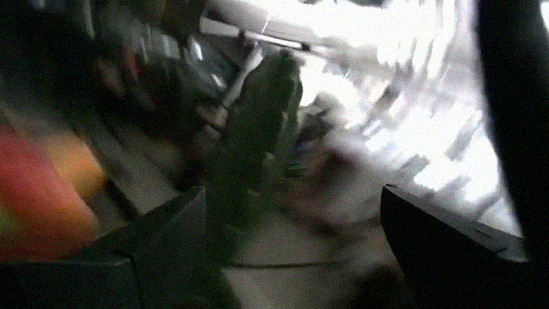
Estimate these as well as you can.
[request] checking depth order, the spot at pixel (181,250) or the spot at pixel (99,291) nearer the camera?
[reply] spot at pixel (99,291)
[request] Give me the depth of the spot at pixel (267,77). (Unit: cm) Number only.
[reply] 22.4
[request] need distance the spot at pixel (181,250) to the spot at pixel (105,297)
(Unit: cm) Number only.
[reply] 3.2
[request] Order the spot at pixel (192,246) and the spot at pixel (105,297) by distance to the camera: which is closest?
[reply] spot at pixel (105,297)
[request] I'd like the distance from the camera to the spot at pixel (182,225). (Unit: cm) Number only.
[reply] 8.2
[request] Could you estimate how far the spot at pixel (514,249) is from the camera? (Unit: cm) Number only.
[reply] 6.1
